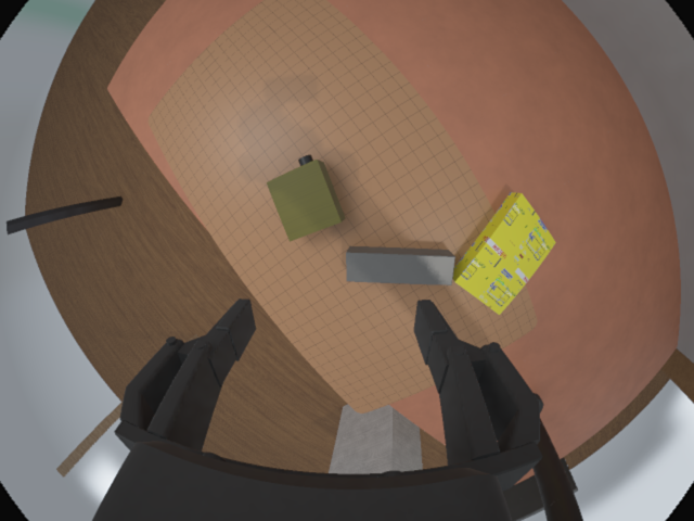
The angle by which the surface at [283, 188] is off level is 0 deg.
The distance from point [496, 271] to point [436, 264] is 91 mm.
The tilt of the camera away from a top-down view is 18 deg.
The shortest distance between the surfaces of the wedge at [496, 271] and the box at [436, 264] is 4 mm.
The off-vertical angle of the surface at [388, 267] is 90 deg.
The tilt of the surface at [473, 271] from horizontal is 15 deg.
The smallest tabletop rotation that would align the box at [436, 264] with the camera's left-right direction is 0 deg.
